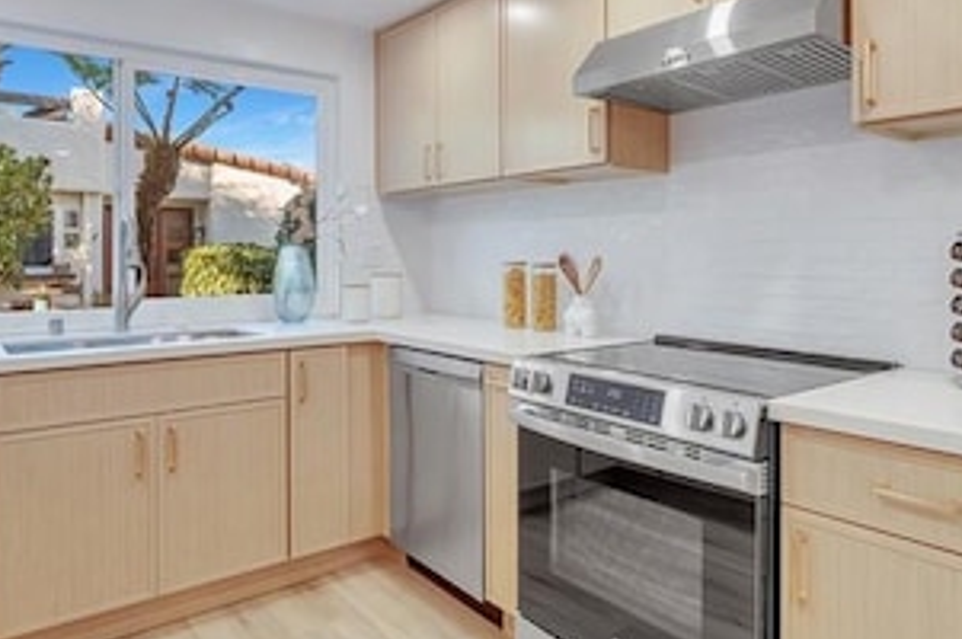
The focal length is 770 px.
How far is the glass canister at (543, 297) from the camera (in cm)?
299.4
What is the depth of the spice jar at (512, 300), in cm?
310.6
